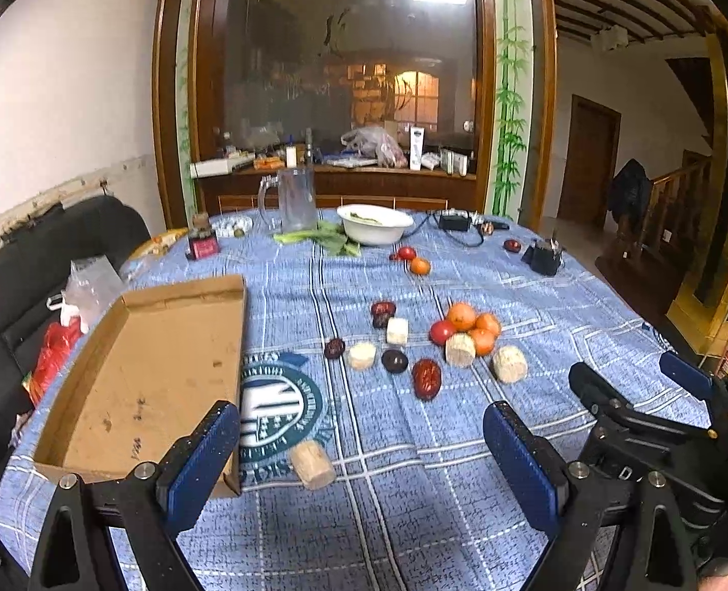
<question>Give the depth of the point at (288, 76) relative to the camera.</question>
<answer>109.8 cm</answer>
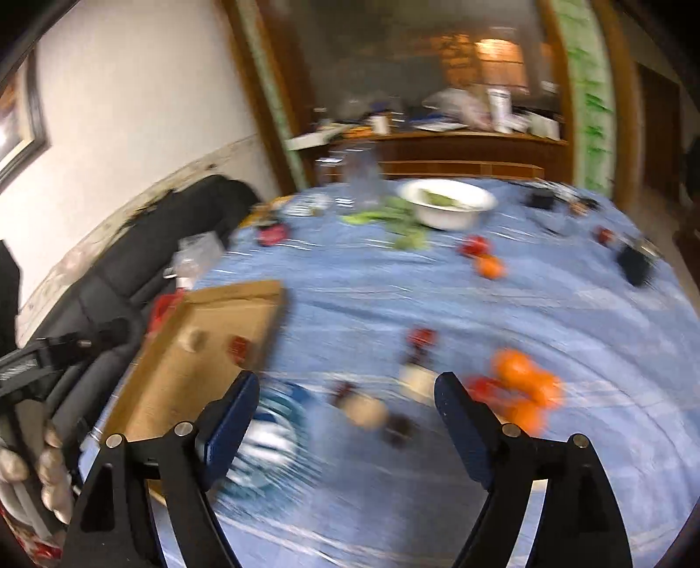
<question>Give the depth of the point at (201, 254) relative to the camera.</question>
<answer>78.9 cm</answer>
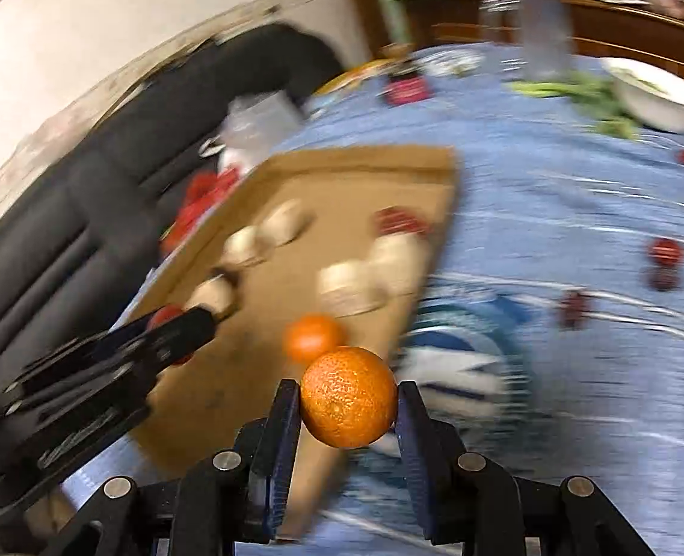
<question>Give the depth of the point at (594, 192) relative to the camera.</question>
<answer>25.5 cm</answer>
